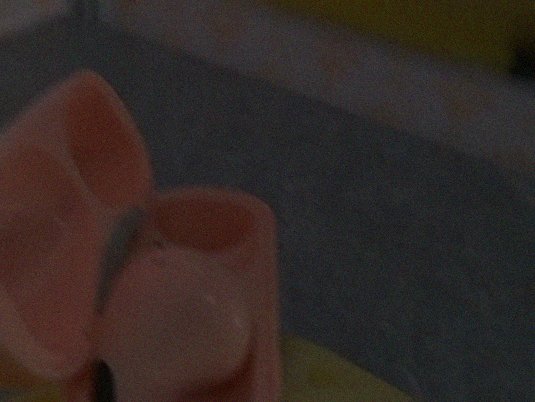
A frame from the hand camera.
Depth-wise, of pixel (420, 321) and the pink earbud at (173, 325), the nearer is the pink earbud at (173, 325).
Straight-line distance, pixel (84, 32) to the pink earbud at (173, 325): 80.9 cm.
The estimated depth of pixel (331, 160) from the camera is 67.0 cm.
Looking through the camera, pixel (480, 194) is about 66.4 cm away.
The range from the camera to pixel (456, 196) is 65.7 cm.
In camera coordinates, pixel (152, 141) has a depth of 64.3 cm.
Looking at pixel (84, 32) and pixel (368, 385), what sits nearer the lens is pixel (368, 385).
